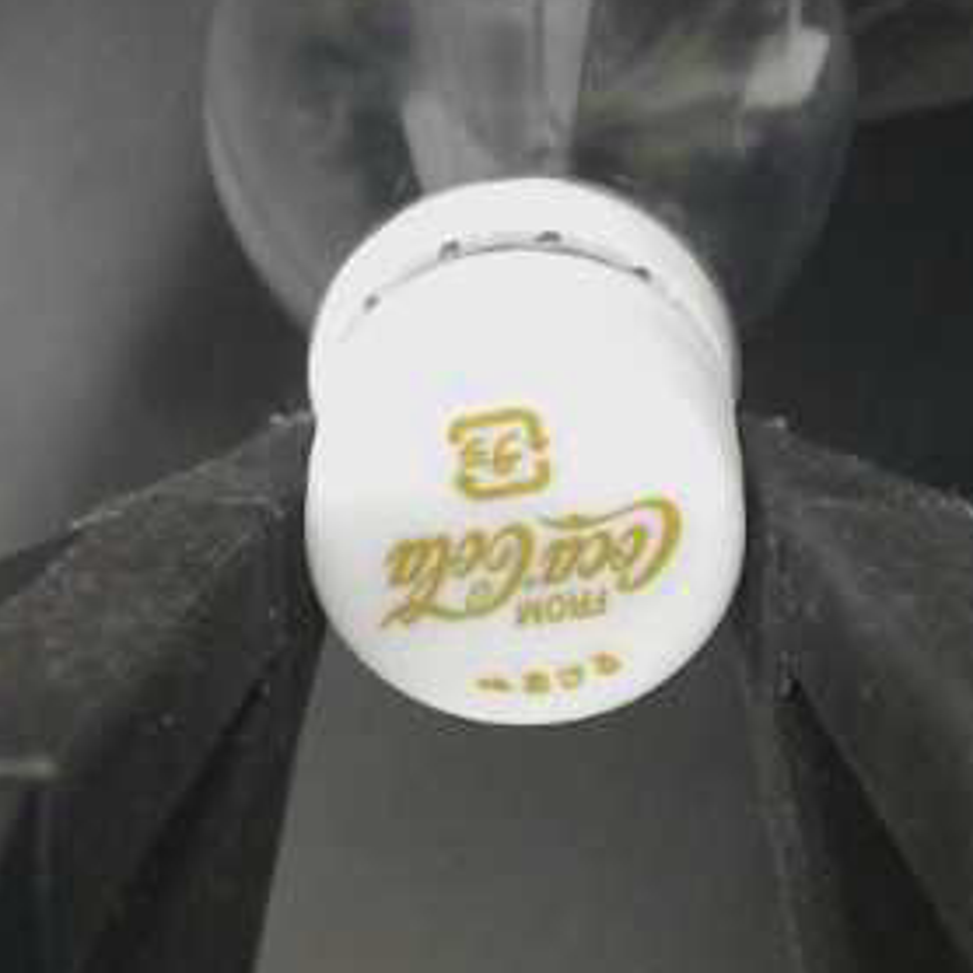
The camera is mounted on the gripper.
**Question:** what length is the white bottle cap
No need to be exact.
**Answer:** 38mm.

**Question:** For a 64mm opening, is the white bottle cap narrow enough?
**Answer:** Yep.

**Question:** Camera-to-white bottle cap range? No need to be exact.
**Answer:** 143mm.

